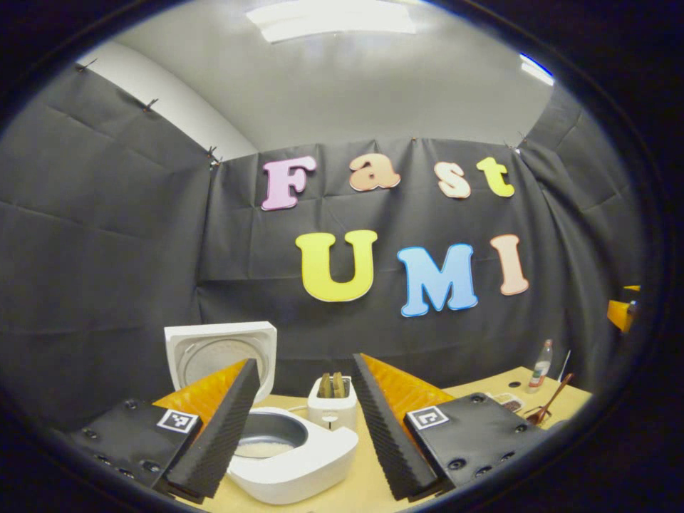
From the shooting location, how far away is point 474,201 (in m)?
0.979

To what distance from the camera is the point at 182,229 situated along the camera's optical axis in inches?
36.76

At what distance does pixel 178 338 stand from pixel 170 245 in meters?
0.765

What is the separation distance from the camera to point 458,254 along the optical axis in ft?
3.009

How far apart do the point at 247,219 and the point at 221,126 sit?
2.177 m

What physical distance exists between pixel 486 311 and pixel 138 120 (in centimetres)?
188.2

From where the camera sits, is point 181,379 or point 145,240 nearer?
point 181,379

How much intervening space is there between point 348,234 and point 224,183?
0.864 meters

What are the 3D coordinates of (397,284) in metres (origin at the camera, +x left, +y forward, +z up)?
(-0.230, 0.912, -0.129)

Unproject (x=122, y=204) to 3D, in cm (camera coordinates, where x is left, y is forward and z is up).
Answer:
(84.3, 55.5, 24.8)

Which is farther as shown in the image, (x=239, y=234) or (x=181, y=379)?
(x=239, y=234)

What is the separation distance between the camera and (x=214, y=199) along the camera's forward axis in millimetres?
1168

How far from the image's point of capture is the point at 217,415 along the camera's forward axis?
67mm

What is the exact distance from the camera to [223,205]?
44.95 inches

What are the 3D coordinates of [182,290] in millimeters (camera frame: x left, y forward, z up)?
(754, 879, -187)

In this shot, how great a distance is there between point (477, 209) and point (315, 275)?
33.87 inches

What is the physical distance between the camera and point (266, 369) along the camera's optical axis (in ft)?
1.521

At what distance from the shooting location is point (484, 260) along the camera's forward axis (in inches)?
35.14

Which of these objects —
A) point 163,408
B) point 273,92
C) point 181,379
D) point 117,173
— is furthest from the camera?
point 273,92

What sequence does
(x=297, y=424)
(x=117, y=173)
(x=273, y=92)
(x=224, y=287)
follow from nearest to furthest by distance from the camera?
(x=297, y=424) → (x=117, y=173) → (x=224, y=287) → (x=273, y=92)

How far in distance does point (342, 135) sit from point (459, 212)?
227.7 centimetres

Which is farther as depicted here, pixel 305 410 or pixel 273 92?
pixel 273 92

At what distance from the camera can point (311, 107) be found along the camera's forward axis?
2.120 m
